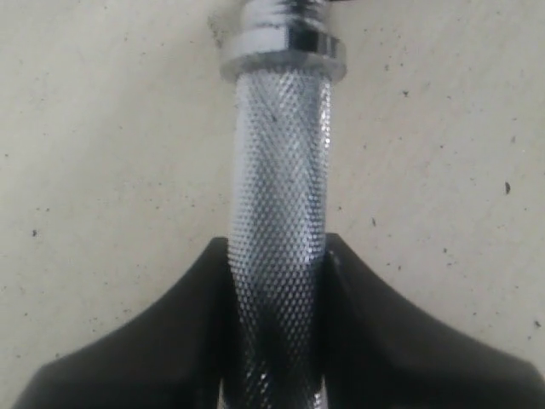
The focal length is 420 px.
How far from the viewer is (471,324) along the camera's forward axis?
0.472 feet

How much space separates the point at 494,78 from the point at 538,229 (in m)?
0.055

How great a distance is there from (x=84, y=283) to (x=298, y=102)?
11.8 cm

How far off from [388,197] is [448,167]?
23mm

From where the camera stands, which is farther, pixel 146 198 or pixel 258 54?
pixel 146 198

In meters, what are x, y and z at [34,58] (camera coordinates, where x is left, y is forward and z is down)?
(0.101, 0.182, -0.054)

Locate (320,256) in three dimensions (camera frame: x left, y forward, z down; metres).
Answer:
(-0.012, 0.105, 0.018)

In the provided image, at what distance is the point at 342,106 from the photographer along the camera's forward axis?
158 millimetres

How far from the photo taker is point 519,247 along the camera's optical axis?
144 millimetres

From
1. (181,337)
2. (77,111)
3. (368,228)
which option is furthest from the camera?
(77,111)

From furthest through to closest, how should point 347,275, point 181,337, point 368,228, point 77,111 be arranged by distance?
point 77,111 > point 368,228 > point 347,275 > point 181,337

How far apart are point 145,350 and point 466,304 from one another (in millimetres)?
118

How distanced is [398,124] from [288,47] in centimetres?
7.0

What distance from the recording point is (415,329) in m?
0.074

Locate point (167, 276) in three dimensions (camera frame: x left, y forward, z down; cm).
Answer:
(4.0, 16.2, 3.5)

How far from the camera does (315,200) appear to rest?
0.105 m

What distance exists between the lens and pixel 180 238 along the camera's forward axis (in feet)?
0.535

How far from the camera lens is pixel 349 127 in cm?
15.6

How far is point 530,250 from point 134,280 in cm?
14.3

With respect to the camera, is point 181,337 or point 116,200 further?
point 116,200

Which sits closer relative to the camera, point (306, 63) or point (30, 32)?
point (306, 63)

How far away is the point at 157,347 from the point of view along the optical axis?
0.221ft

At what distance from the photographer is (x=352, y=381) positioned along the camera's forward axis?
80 mm
